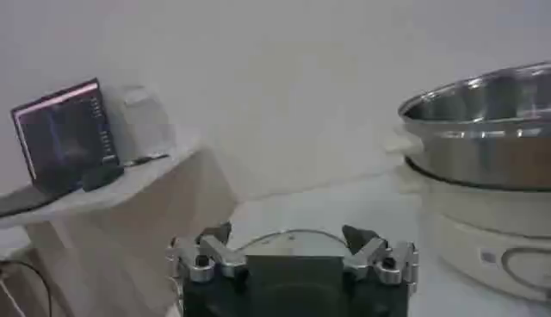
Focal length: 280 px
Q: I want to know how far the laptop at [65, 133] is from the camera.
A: ~88.4 centimeters
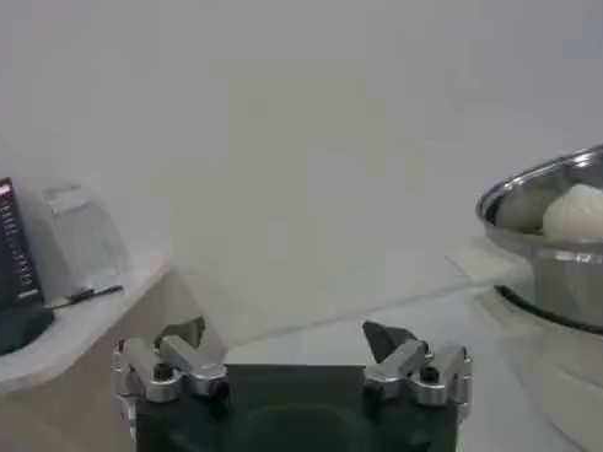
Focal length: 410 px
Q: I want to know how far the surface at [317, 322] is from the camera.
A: ~79.5 centimeters
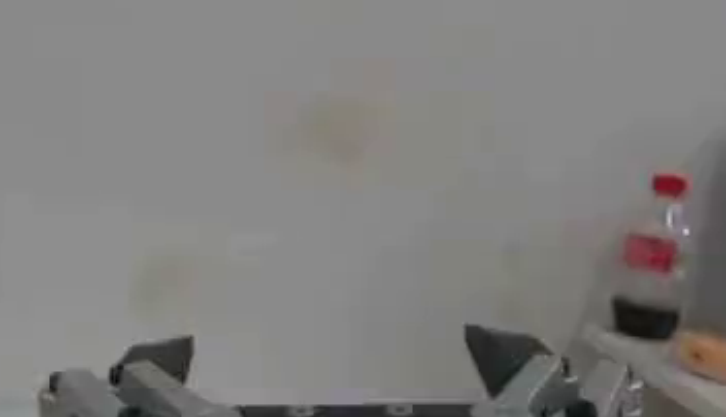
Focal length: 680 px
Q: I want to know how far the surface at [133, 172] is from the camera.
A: ~65.6 centimeters
